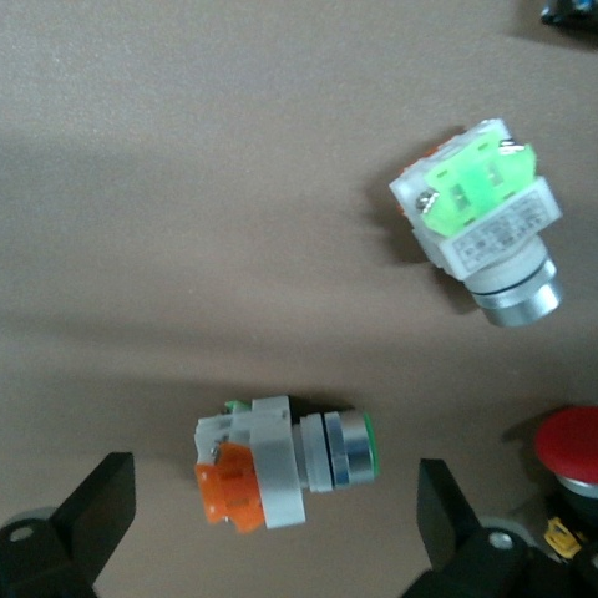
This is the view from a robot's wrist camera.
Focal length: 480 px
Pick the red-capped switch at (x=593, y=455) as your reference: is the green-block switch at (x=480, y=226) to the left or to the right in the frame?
left
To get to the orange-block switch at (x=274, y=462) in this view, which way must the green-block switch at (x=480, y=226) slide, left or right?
left
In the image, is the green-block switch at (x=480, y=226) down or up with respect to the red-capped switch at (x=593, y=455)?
up
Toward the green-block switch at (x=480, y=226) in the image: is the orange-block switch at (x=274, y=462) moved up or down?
up
